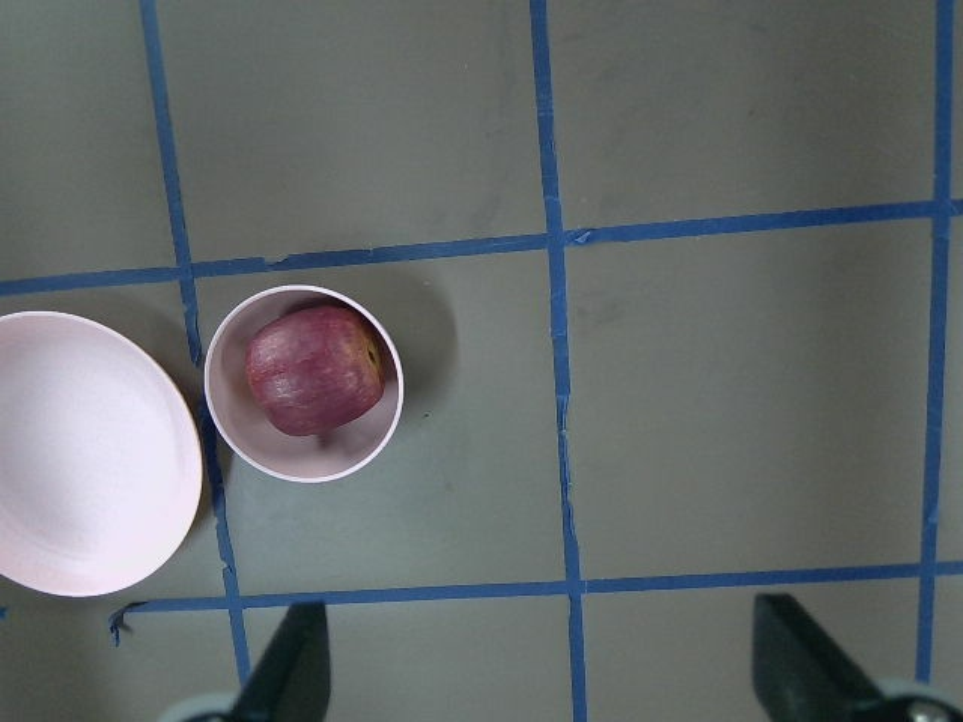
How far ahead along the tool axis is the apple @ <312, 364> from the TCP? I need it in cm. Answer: 24.0 centimeters from the fingertips.
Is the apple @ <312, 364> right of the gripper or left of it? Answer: Should be left.
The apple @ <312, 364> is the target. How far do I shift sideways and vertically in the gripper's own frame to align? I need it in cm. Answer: Shift 11.2 centimeters to the left and 3.2 centimeters up.
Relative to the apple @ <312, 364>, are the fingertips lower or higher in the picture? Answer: In the picture, the fingertips appear lower than the apple @ <312, 364>.
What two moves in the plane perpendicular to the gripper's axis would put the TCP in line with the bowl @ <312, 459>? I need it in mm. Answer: The alignment correction needed for the bowl @ <312, 459> in gripper coordinates is 123 millimeters to the left and 32 millimeters down.
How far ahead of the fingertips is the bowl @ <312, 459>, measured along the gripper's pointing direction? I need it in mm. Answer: Looks like 277 millimeters.
